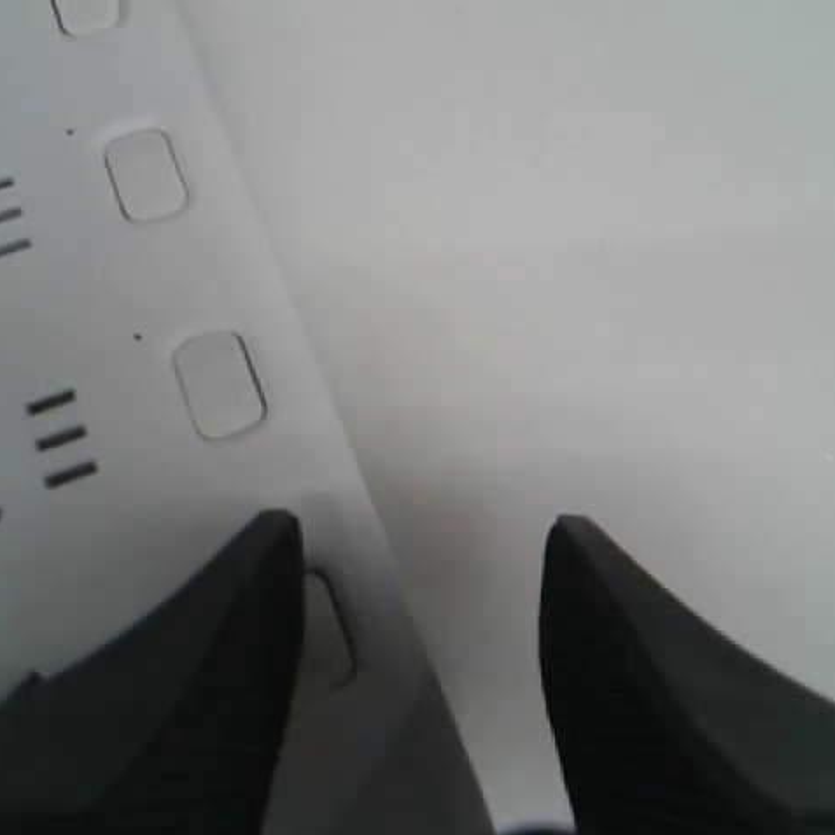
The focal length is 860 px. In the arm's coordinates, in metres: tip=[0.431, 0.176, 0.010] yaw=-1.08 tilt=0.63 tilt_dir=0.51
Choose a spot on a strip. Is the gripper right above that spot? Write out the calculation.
Strip: pixel (76, 473)
Going straight down, the gripper lands at: (423, 625)
Error right in the image ~ -0.052 m
Error up in the image ~ 0.021 m
Image right, in the arm's axes = (cos(yaw), sin(yaw)) = (cos(-1.08), sin(-1.08)) = (0.471, -0.882)
Image up, in the arm's axes = (-sin(yaw), cos(yaw)) = (0.882, 0.471)
Move = error right * image right + error up * image up = -0.052 * (0.471, -0.882) + 0.021 * (0.882, 0.471) = (-0.006, 0.056) m
New position = tip + move = (0.431, 0.176) + (-0.006, 0.056) = (0.425, 0.232) m
Length of the move = sqrt((-0.006)**2 + 0.056**2) = 0.056 m
Lined up (within 0.02 m)? 0.056 >= 0.02, so no
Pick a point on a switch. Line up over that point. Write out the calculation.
Switch: pixel (221, 385)
Going straight down, the gripper lands at: (423, 625)
Error right in the image ~ -0.032 m
Error up in the image ~ 0.035 m
Image right, in the arm's axes = (cos(yaw), sin(yaw)) = (cos(-1.08), sin(-1.08)) = (0.471, -0.882)
Image up, in the arm's axes = (-sin(yaw), cos(yaw)) = (0.882, 0.471)
Move = error right * image right + error up * image up = -0.032 * (0.471, -0.882) + 0.035 * (0.882, 0.471) = (0.016, 0.045) m
New position = tip + move = (0.431, 0.176) + (0.016, 0.045) = (0.447, 0.221) m
Length of the move = sqrt(0.016**2 + 0.045**2) = 0.048 m
Lined up before moving (within 0.02 m)? 0.048 >= 0.02, so no
